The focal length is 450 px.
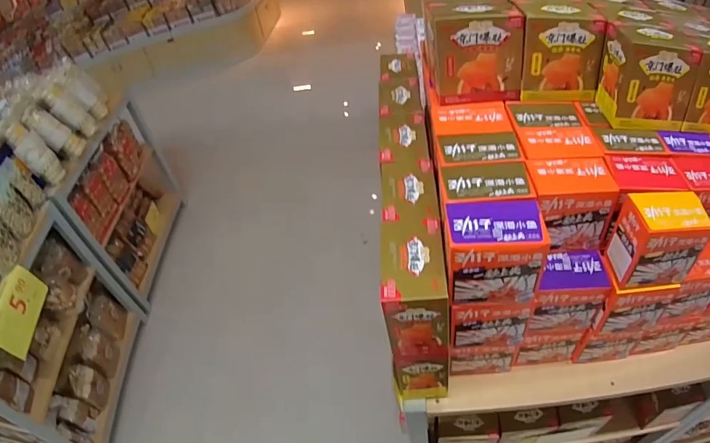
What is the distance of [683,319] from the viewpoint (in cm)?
62.4

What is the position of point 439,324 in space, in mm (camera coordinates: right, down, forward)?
(110, 133, 559)

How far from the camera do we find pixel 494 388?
72.1cm

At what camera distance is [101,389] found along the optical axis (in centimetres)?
161.8

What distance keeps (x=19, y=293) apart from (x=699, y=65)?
6.225 feet

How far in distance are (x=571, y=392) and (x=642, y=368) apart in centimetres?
16.4

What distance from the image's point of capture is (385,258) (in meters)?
0.574

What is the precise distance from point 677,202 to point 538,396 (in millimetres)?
418

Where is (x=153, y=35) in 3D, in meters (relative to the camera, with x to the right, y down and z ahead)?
(-1.935, -1.840, 3.728)

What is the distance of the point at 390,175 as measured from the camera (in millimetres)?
692

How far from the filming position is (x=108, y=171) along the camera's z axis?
5.923 feet

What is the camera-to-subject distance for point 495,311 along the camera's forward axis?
0.586m

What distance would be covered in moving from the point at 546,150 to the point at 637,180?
0.454ft

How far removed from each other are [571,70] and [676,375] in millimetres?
626

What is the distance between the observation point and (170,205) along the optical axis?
2459mm

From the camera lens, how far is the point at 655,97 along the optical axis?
0.556 meters

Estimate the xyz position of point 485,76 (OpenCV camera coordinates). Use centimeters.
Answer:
(20.2, -23.2, 65.7)
